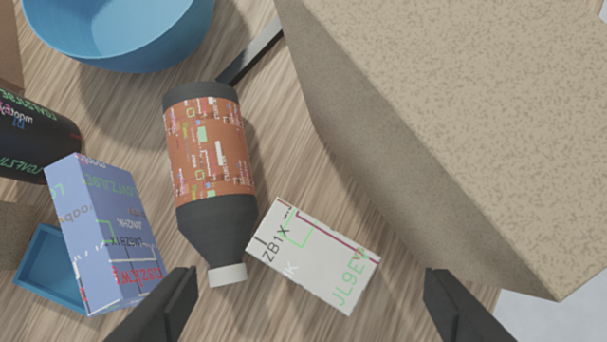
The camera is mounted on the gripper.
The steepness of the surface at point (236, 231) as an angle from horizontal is 54 deg.
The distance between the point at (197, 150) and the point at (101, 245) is 4 inches.
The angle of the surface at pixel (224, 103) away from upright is 37 deg.
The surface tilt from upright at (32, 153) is 0 deg.
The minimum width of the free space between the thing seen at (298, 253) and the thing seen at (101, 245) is 4 inches.
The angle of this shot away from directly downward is 14 deg.
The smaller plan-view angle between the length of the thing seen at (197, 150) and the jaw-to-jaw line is 78 deg.
